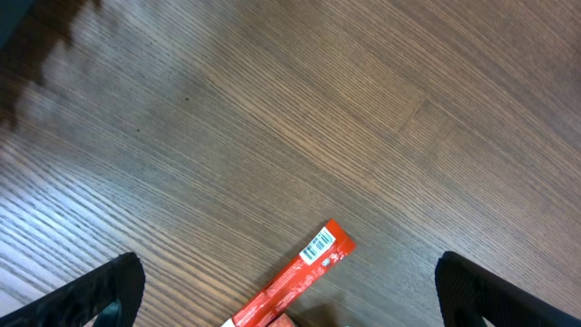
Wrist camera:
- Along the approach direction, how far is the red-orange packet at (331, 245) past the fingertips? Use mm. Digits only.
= 130
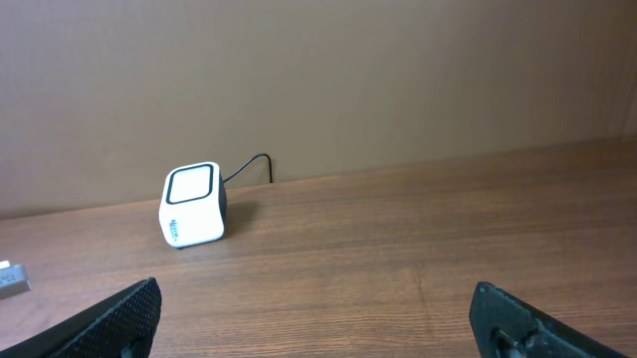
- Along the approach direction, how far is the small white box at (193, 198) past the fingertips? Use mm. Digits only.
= 357
